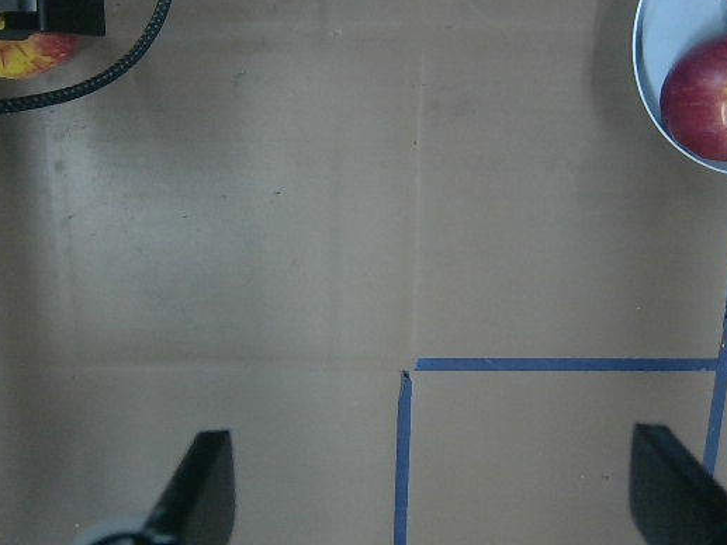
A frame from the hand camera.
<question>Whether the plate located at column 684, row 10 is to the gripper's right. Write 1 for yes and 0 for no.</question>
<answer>1</answer>
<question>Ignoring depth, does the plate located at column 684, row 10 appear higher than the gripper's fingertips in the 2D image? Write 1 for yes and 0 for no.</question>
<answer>1</answer>
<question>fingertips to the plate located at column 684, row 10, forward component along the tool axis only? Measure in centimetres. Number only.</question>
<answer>28.3</answer>
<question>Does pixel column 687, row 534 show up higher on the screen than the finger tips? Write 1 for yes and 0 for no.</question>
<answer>0</answer>
